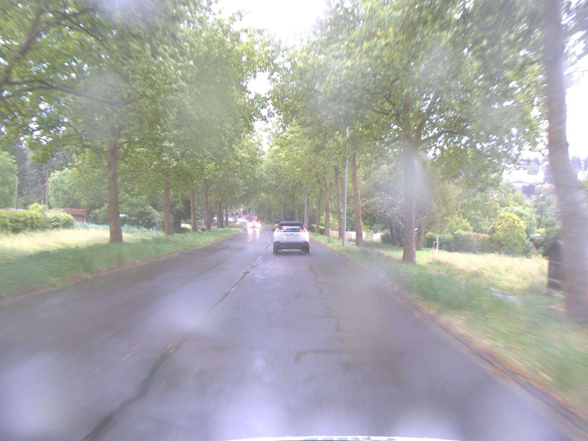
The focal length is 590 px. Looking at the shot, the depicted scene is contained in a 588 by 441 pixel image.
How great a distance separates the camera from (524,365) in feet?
20.5

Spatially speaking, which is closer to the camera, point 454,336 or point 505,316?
point 454,336

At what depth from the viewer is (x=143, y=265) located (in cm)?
2100

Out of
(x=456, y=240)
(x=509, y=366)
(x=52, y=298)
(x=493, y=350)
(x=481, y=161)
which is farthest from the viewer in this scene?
(x=456, y=240)

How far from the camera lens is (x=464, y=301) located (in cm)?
987

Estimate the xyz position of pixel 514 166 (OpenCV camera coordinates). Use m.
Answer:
(10.12, -2.35, 26.85)

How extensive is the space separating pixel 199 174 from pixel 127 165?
17.3 metres

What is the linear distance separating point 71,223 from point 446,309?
224ft

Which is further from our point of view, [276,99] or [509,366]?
[276,99]

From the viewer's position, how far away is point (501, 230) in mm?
55866

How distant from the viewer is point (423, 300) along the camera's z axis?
11478mm

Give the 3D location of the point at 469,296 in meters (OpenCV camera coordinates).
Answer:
(3.07, 1.26, 10.26)

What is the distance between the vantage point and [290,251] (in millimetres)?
28104

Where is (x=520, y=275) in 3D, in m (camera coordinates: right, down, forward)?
(12.14, 2.79, 31.28)

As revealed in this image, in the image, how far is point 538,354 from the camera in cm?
643

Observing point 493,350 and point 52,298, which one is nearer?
point 493,350

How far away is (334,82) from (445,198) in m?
48.1

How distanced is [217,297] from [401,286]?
427 cm

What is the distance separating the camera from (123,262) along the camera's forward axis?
1862 cm

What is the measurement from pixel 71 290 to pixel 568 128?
36.1 feet

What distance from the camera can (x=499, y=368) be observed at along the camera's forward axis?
6497 millimetres

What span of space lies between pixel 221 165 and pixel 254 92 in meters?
22.9

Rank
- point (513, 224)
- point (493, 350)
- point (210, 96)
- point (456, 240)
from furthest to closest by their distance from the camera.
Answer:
point (456, 240), point (513, 224), point (210, 96), point (493, 350)
